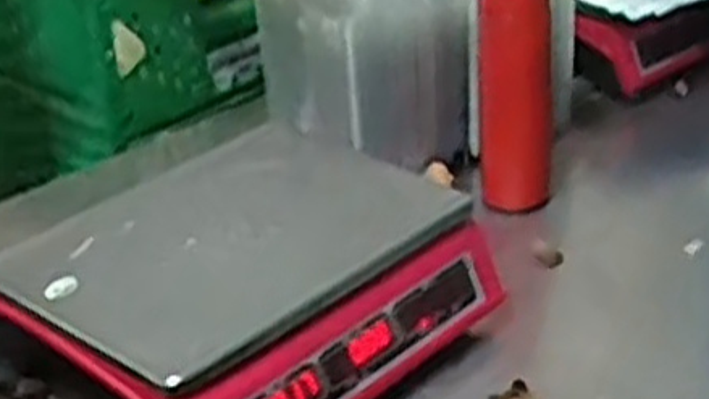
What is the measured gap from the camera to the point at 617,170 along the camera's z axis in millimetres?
1301

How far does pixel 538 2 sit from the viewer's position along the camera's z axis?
1.151 meters

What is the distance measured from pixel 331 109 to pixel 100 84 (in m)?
0.303

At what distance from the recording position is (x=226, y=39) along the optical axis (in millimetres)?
1529

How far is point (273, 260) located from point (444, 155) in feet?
1.175

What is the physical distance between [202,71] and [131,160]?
0.162 m

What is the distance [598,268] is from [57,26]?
2.083ft

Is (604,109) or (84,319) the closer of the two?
(84,319)

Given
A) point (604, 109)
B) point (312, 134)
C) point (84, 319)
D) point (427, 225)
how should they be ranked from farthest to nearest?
point (604, 109), point (312, 134), point (427, 225), point (84, 319)

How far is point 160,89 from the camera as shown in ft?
4.671

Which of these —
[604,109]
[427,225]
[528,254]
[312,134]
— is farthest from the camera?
[604,109]

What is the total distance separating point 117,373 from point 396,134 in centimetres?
45.5

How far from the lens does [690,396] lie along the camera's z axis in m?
0.910

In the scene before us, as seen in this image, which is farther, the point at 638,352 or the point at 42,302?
the point at 638,352

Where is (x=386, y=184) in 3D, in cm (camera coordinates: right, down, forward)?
(2.5, -1.1, 94.0)

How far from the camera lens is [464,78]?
1228mm

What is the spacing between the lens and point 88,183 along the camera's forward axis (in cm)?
136.3

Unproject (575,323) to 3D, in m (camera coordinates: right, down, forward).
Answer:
(0.183, 0.103, 1.006)

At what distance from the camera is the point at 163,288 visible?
3.002ft

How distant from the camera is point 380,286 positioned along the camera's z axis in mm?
953

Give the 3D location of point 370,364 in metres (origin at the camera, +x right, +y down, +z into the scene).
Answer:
(0.011, 0.117, 0.872)

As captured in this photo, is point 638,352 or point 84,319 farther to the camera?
point 638,352

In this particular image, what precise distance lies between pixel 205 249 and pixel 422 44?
1.215 ft
